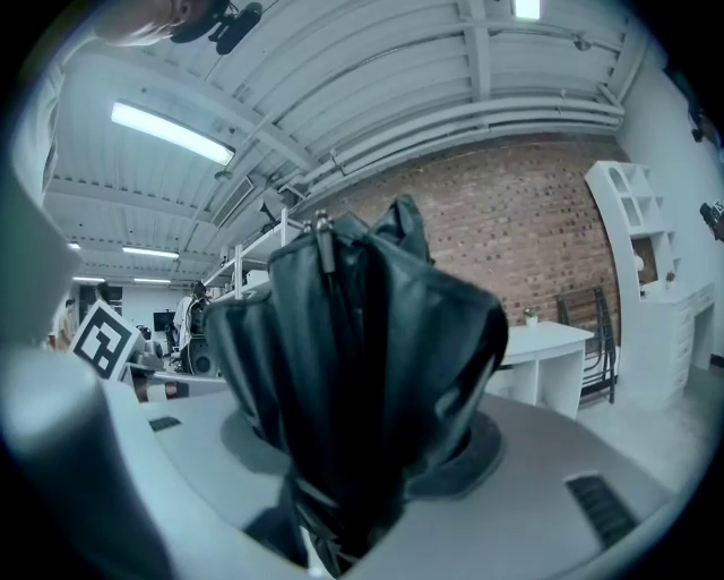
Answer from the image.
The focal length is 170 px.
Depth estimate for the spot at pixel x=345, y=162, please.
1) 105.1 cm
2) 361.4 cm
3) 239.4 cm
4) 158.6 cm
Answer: 4
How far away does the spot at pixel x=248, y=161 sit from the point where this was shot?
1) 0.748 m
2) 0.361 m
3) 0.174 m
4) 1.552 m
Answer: 4
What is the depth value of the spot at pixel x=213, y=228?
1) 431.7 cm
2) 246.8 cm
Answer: 2
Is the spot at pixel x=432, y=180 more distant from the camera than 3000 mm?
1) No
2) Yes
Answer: 1
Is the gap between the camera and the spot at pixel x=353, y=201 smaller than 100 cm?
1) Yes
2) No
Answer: 2
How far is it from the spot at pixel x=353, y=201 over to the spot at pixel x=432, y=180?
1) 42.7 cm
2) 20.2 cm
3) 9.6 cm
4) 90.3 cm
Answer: 4
